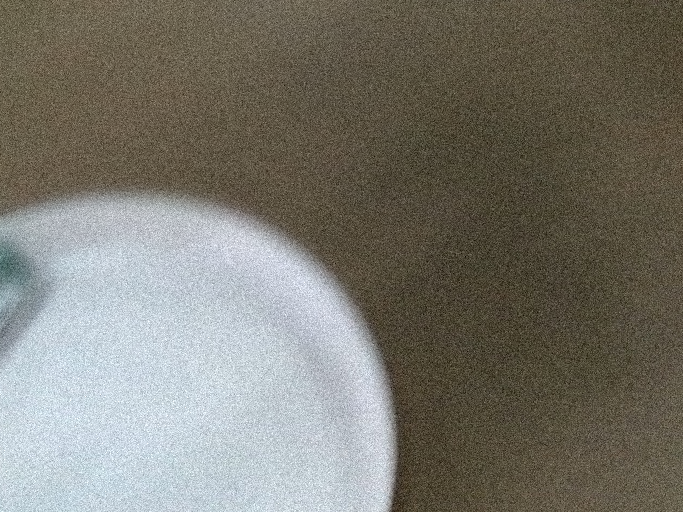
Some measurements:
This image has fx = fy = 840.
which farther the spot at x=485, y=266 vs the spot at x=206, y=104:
spot at x=206, y=104
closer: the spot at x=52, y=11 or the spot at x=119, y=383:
spot at x=119, y=383
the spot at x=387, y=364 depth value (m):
0.278
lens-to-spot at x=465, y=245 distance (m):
0.300
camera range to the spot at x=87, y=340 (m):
0.285
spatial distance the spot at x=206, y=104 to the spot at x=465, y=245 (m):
0.122
